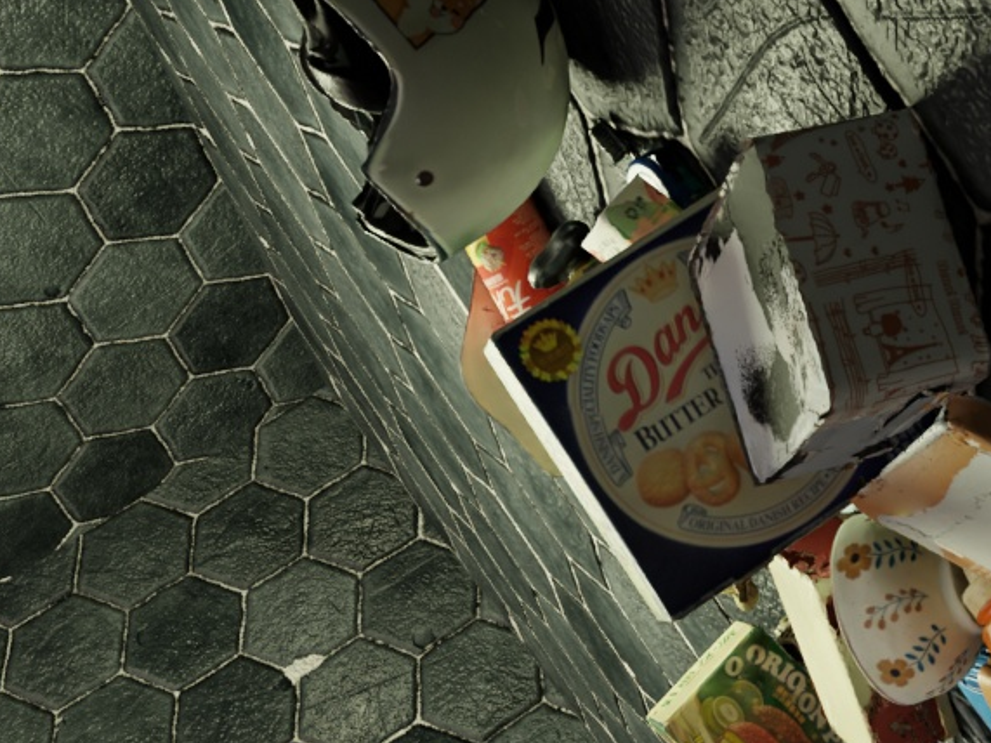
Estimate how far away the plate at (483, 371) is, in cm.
137.9
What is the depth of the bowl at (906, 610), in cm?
90.4
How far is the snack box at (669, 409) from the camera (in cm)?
85.6
